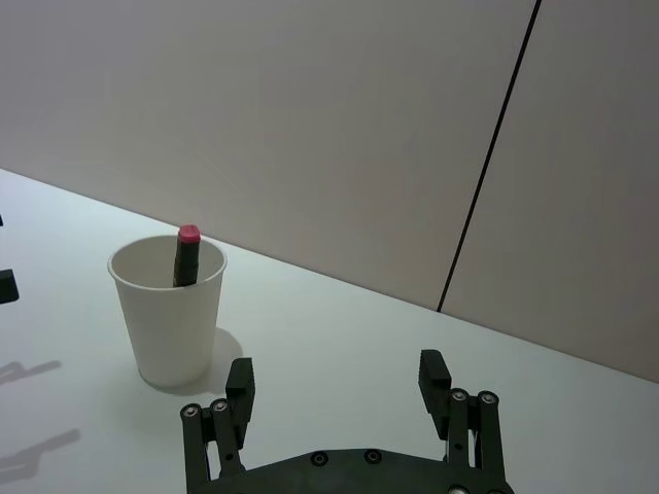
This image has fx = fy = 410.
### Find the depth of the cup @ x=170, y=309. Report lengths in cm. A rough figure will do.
About 30 centimetres

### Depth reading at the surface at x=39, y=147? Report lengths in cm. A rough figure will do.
About 64 centimetres

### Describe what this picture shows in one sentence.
A white cup holding a dark stick-like object with a reddish-pink end stands on a white surface, with a black two-fingered gripper in the foreground.

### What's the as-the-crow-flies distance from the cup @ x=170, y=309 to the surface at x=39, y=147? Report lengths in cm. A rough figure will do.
About 53 centimetres

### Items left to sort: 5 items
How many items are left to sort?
There are 5 items left to sort.

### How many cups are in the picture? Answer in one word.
One

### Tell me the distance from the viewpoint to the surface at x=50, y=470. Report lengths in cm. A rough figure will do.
About 28 centimetres

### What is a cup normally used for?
A cup is normally used for holding drinks.

